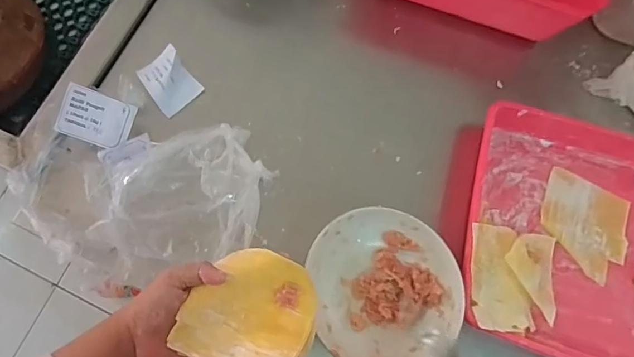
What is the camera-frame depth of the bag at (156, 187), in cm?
51.7
